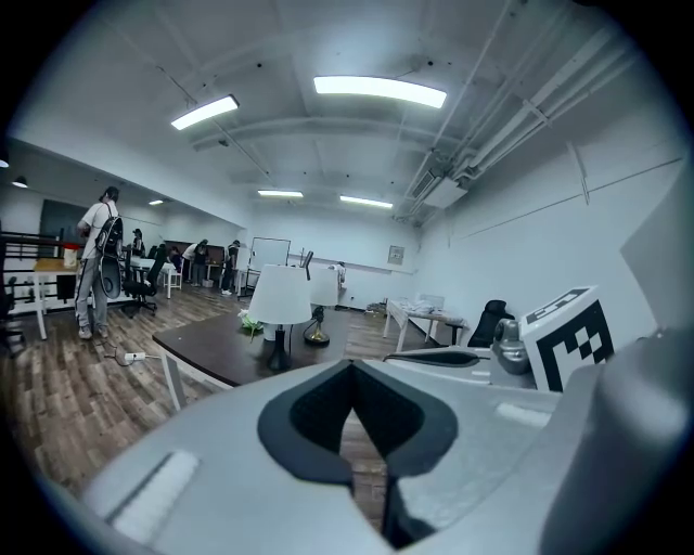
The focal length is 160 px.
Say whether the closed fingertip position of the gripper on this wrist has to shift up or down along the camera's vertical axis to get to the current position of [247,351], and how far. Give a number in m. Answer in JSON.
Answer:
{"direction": "down", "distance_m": 0.219}

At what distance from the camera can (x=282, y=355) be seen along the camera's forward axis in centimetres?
52.2

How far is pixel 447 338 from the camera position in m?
2.432

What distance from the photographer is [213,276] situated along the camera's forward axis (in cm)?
411.6

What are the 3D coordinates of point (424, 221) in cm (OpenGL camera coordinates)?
(209.4, 163.0, -415.8)

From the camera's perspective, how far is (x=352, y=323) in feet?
11.262

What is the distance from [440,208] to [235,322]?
4.203m

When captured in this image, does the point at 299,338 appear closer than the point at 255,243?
Yes

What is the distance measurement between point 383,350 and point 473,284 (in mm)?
1641

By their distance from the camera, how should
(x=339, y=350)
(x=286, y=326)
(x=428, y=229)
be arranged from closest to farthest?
(x=339, y=350), (x=286, y=326), (x=428, y=229)

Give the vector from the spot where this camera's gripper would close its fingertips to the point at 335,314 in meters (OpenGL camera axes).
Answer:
(-0.122, -0.245, -1.280)

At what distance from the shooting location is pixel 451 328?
238.4cm

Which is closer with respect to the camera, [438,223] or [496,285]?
[496,285]

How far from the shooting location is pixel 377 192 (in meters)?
3.530

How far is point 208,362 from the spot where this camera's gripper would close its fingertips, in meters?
0.582

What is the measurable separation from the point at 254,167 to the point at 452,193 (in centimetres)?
408.8

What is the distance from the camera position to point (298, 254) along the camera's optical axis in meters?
4.407

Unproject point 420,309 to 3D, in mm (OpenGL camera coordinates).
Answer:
(961, -393, -2087)

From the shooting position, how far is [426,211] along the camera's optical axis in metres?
3.742

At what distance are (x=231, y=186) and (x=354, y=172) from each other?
3.219 m

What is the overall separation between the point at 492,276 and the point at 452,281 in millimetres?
905

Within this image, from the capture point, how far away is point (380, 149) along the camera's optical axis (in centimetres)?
226.9

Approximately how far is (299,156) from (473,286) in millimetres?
3782

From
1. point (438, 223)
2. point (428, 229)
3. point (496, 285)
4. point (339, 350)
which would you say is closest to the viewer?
point (339, 350)

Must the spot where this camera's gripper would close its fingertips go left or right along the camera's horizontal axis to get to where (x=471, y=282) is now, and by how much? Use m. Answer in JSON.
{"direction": "right", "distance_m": 1.795}

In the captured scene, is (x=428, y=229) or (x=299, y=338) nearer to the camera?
(x=299, y=338)

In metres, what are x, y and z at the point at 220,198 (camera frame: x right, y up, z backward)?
(-3.165, 2.019, -3.192)
